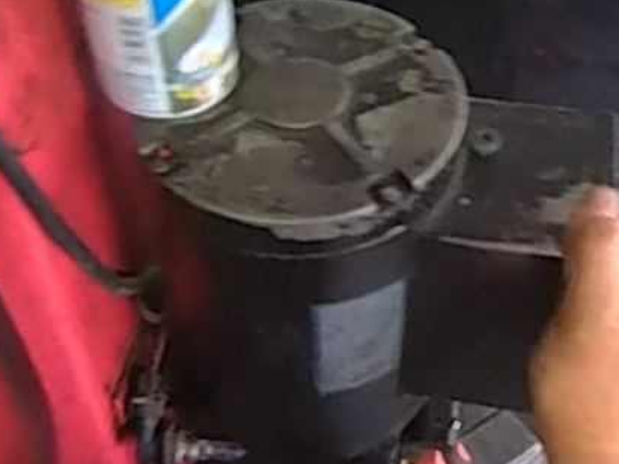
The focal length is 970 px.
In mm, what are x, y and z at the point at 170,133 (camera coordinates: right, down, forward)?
(-64, -46, 451)

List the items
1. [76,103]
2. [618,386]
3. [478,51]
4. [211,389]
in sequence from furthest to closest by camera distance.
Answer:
[478,51] → [211,389] → [76,103] → [618,386]

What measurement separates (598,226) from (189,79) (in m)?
0.191

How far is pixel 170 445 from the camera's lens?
568 mm

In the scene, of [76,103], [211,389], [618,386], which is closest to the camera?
[618,386]

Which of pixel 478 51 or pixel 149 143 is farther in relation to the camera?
pixel 478 51

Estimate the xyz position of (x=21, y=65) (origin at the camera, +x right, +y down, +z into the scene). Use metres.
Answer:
(-0.120, -0.070, 0.406)

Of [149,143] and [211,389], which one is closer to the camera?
[149,143]

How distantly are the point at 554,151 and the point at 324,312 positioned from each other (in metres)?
0.137

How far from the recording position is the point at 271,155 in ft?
1.424

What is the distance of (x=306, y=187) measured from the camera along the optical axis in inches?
16.62

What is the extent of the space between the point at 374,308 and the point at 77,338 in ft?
0.531

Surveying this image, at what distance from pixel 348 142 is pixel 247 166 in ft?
0.152

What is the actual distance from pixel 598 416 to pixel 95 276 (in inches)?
10.13

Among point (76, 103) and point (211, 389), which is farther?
point (211, 389)

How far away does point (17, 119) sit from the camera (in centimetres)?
40.4

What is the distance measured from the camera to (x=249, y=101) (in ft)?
1.475

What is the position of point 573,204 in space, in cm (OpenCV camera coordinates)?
(11.9, -1.3, 43.9)

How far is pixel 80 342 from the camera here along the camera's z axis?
20.33 inches

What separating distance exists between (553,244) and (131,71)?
0.202m

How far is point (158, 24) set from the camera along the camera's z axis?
16.18 inches

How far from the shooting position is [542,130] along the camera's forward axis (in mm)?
478

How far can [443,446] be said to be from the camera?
0.602 meters
